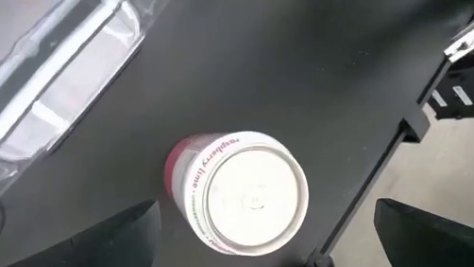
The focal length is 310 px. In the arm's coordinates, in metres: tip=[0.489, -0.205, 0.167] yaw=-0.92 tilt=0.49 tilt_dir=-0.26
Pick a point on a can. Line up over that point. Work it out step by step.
Can: at (234, 176)
Where the gripper would land: (230, 198)
Error right in the picture: about 0.001 m
Error up in the picture: about 0.010 m
Picture right, in the arm's axes = (cos(yaw), sin(yaw)) = (cos(-0.92), sin(-0.92)) = (0.606, -0.796)
Picture up, in the arm's axes = (-sin(yaw), cos(yaw)) = (0.796, 0.606)
Move = error right * picture right + error up * picture up = 0.001 * (0.606, -0.796) + 0.010 * (0.796, 0.606) = (0.009, 0.005) m
New position = tip + move = (0.489, -0.205) + (0.009, 0.005) = (0.498, -0.200) m
Distance to move = sqrt(0.009^2 + 0.005^2) = 0.010 m
Lined up before moving (within 0.02 m)? 0.010 < 0.02, so yes
